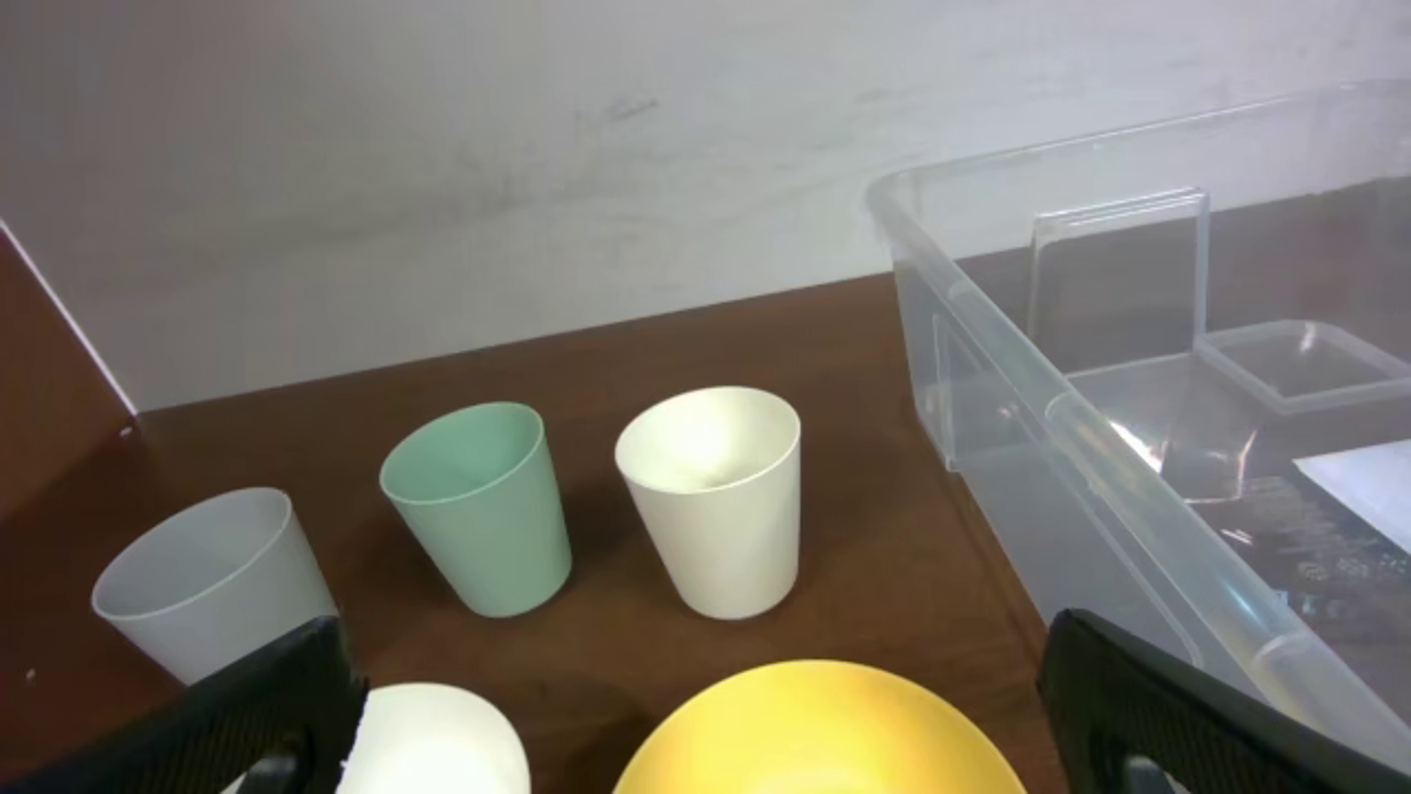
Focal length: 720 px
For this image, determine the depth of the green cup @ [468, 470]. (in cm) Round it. ~37 centimeters
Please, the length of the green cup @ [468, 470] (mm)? ~101 millimeters
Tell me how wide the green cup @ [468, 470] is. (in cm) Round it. ~7 centimeters
